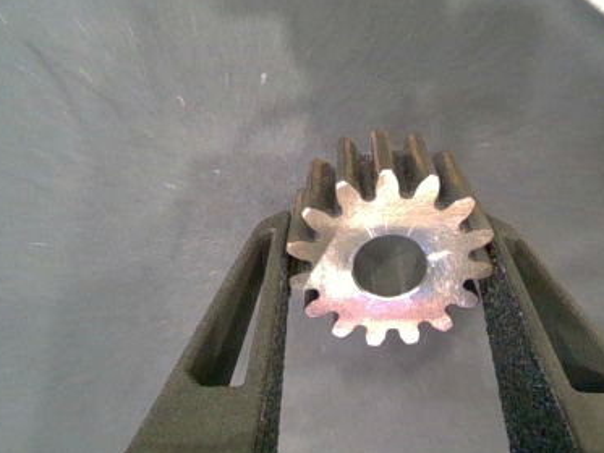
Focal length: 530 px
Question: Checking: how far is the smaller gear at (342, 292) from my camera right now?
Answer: Around 4.4 inches.

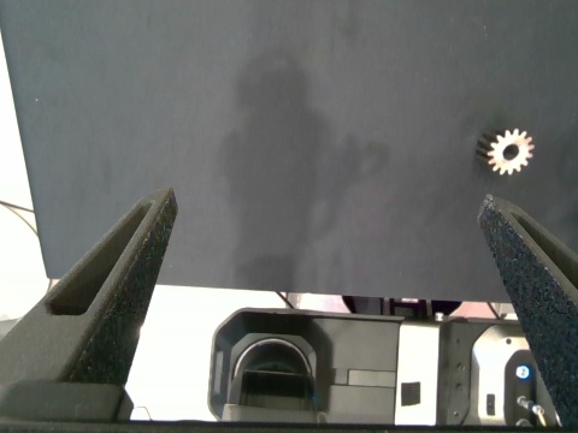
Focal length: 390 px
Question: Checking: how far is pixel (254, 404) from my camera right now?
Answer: Around 13.0 inches.

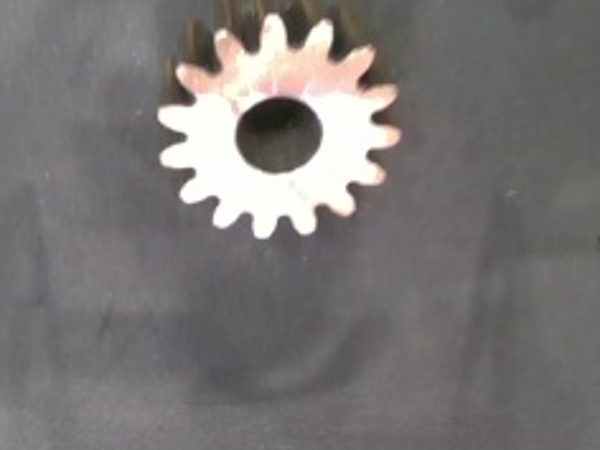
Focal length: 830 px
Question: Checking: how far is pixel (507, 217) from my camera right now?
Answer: Around 7.3 inches.

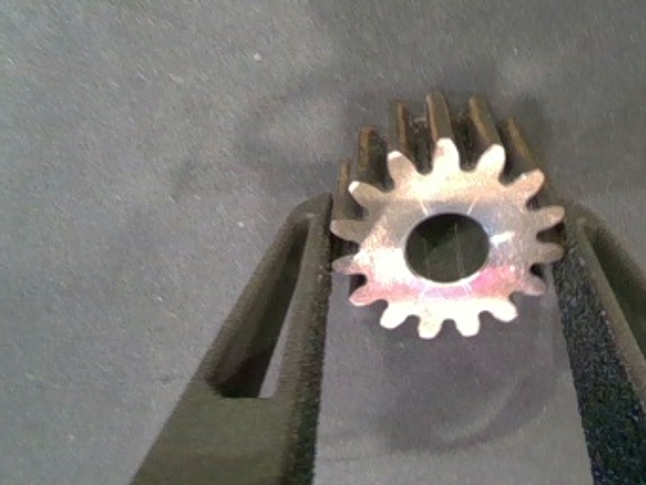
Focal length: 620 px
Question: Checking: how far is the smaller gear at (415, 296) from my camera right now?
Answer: Around 4.6 inches.

